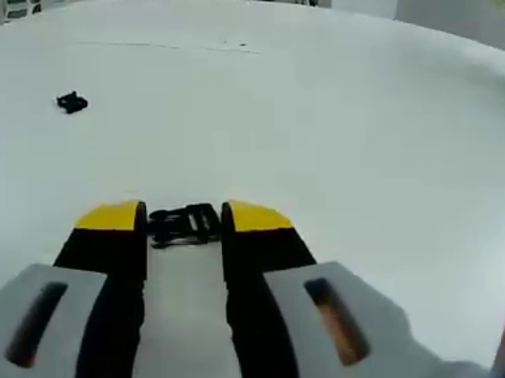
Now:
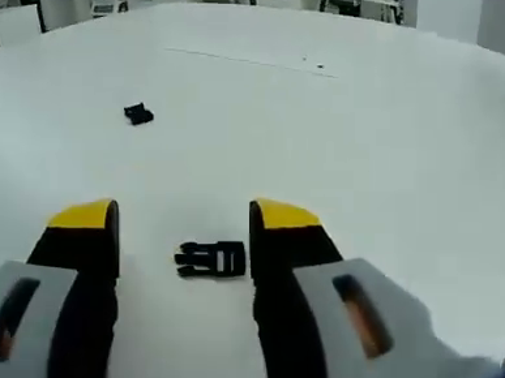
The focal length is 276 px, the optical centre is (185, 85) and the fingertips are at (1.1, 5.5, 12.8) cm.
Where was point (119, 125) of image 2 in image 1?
[53, 116]
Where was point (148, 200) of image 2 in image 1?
[96, 184]
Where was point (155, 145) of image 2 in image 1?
[90, 132]
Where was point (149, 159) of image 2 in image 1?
[89, 144]
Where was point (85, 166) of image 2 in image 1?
[25, 160]
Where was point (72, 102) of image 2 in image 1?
[2, 99]
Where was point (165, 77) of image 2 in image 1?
[93, 68]
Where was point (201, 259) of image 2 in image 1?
[173, 225]
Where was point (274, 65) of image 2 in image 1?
[199, 48]
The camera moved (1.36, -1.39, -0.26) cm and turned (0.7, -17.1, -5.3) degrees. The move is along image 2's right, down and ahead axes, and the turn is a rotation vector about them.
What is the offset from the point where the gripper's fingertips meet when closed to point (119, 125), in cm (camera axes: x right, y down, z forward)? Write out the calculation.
In image 1: (53, 116)
Lens distortion: too large to triangulate
Depth ≈ 23.8 cm
Right of the camera ≈ -5.9 cm
Down from the camera ≈ 3.6 cm
From the fingertips = (right, down, depth) - fingertips = (-5.9, 3.6, 23.8) - (1.1, 5.5, 12.8) = (-7.0, -1.9, 11.0) cm
Would the fingertips close on that exact spot? no
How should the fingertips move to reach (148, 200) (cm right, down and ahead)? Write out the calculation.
In image 1: (96, 184)
Lens distortion: too large to triangulate
Depth ≈ 15.6 cm
Right of the camera ≈ -2.3 cm
Down from the camera ≈ 7.0 cm
From the fingertips = (right, down, depth) - fingertips = (-2.3, 7.0, 15.6) - (1.1, 5.5, 12.8) = (-3.4, 1.5, 2.8) cm
Would the fingertips close on that exact spot? no
